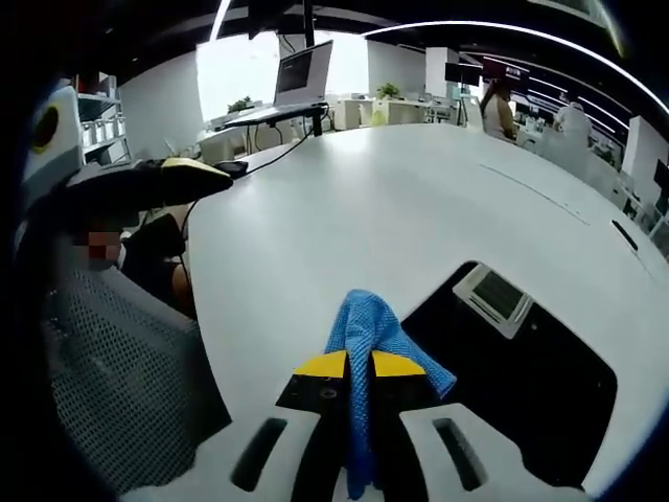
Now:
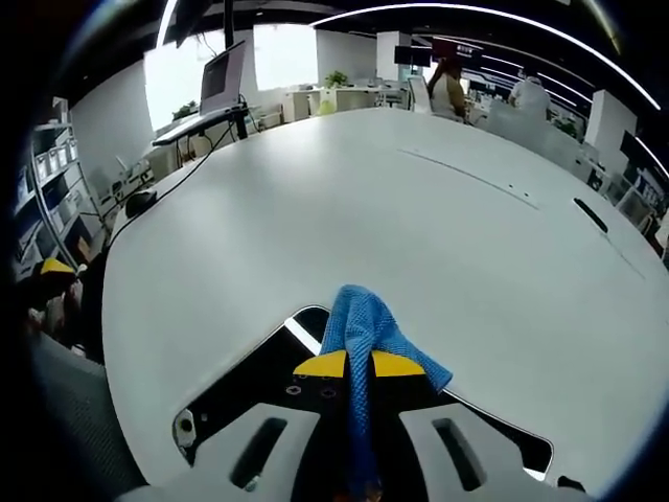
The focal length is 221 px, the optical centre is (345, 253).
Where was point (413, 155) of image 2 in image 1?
[492, 169]
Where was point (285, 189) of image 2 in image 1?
[405, 179]
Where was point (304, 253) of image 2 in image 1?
[448, 225]
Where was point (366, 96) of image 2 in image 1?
[416, 111]
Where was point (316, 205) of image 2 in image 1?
[439, 194]
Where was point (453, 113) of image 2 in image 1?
[502, 134]
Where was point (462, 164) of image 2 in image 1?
[528, 182]
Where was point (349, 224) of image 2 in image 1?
[471, 211]
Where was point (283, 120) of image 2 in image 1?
[334, 127]
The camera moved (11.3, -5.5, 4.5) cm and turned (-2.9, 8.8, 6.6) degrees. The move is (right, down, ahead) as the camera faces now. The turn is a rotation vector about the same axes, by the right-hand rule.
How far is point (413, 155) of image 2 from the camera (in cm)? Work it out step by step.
In image 1: (492, 169)
Lens distortion: too large to triangulate
Depth ≈ 38.1 cm
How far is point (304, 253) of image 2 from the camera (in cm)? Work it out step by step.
In image 1: (448, 225)
Lens distortion: too large to triangulate
Depth ≈ 19.9 cm
